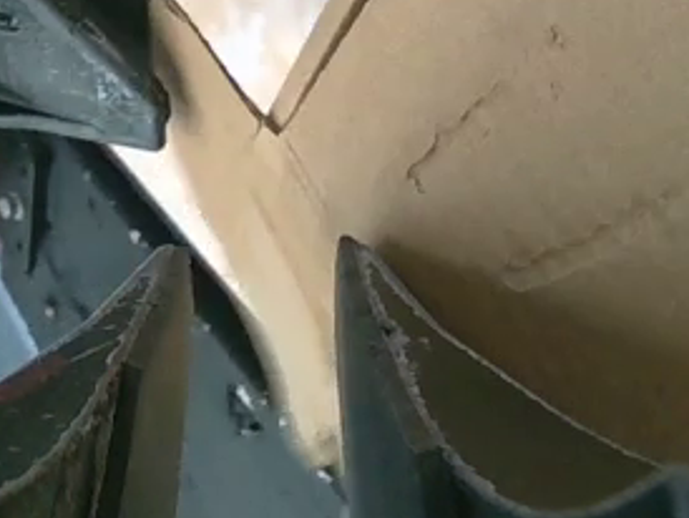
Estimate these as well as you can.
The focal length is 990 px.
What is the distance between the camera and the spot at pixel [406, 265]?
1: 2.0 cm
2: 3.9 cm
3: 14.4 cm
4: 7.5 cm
3
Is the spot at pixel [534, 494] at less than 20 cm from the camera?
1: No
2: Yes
2
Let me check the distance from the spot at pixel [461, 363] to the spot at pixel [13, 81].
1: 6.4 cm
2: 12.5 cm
2
